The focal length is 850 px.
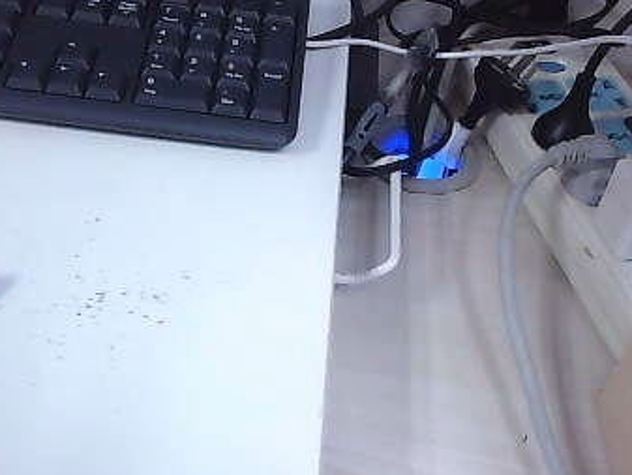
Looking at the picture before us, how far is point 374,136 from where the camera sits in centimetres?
48.9

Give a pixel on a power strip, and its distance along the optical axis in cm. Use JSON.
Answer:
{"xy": [589, 241], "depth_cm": 45.6}

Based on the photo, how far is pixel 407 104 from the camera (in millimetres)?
517

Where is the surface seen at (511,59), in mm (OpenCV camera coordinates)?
(117, -107, 525)

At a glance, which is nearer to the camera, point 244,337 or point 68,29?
point 244,337

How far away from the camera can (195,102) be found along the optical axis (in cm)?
42.4

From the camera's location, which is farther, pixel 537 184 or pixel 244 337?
pixel 537 184

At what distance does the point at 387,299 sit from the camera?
45.4cm

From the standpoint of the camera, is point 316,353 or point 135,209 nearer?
point 316,353

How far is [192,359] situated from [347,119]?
0.201m

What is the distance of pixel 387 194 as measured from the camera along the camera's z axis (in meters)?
0.514

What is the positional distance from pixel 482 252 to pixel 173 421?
0.777ft

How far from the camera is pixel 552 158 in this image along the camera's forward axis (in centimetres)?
45.7

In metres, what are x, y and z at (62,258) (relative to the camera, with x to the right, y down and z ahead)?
(-0.109, 0.009, 0.365)

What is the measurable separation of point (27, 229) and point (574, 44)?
0.336 metres

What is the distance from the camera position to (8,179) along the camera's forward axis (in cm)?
39.6

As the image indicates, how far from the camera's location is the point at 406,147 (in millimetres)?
510

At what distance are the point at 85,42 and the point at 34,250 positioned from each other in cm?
13.1
